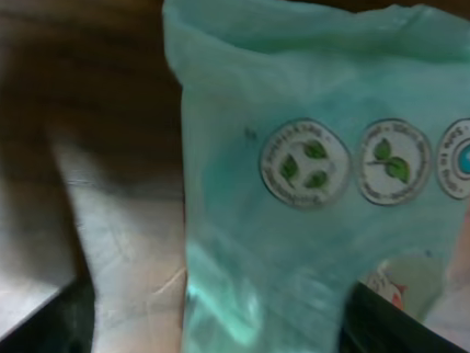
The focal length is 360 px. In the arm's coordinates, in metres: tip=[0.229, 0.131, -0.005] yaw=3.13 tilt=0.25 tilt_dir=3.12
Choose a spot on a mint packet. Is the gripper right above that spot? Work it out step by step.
Mint packet: pixel (348, 106)
Where the gripper would land: (192, 294)
Offset right in the picture ≈ 0.035 m
Offset up in the picture ≈ 0.052 m
Picture right, in the arm's axes = (cos(yaw), sin(yaw)) = (cos(3.13), sin(3.13)) = (-1.000, 0.012)
Picture up, in the arm's axes = (-sin(yaw), cos(yaw)) = (-0.012, -1.000)
Move = offset right · picture right + offset up · picture up = 0.035 · (-1.000, 0.012) + 0.052 · (-0.012, -1.000) = (-0.036, -0.052) m
Target = tip + move = (0.229, 0.131) + (-0.036, -0.052) = (0.193, 0.079) m
Length of the move = √((-0.036)² + (-0.052)²) = 0.063 m
Lined up (within 0.02 m)? 0.063 ≥ 0.02, so no
